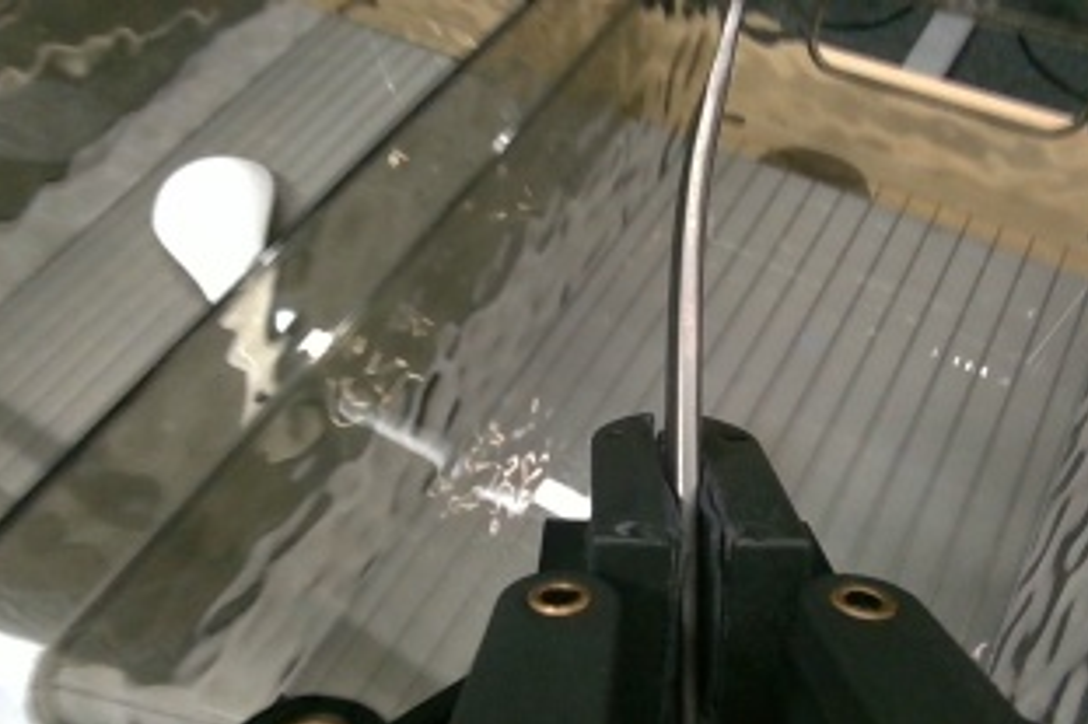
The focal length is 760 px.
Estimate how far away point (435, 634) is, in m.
0.20
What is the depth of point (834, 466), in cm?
21.1
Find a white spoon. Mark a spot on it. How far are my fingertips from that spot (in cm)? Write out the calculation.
Where the fingertips would meet: pixel (650, 464), depth ≈ 11.2 cm
White spoon: pixel (211, 201), depth ≈ 25.7 cm
Ahead = object depth - fingertip depth = 25.7 - 11.2 = 14.5 cm
Right of the fingertips ≈ -13.7 cm
Down from the fingertips ≈ -8.1 cm
Distance = √(ahead² + right² + down²) = √(14.5² + (-13.7)² + (-8.1)²) = 21.5 cm
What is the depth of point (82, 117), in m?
0.28
